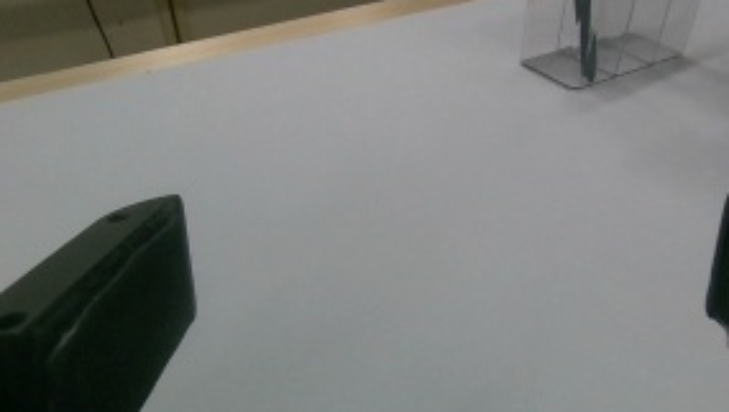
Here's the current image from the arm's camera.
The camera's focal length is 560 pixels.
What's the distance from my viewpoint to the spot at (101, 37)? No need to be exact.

138 cm

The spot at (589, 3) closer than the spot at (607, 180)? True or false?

False

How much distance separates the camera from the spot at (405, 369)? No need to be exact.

20 cm

